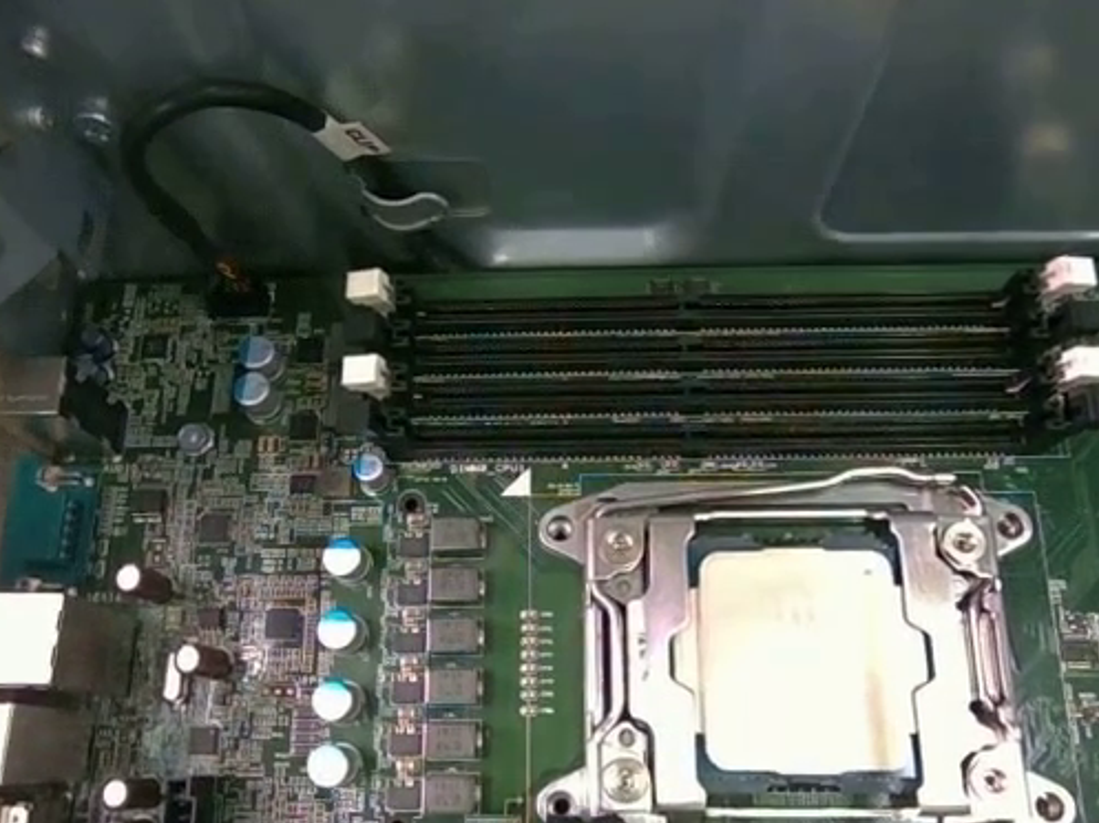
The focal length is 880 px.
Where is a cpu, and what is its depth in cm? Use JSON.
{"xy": [806, 651], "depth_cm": 17.0}
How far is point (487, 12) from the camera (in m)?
0.139
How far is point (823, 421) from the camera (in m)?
0.189
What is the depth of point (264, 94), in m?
0.152
